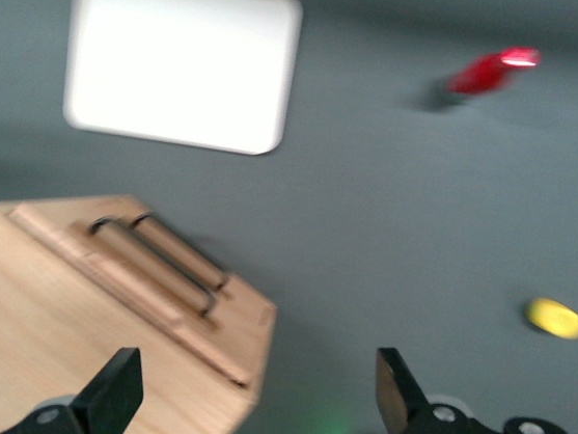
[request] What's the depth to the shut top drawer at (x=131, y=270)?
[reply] 385 mm
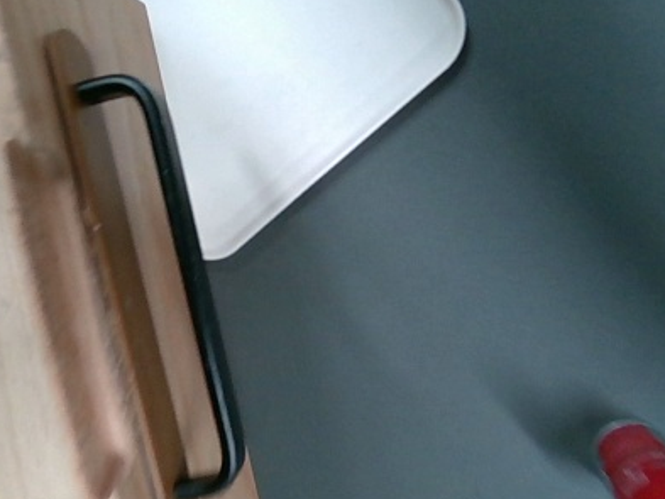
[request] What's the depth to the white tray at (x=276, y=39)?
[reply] 495 mm
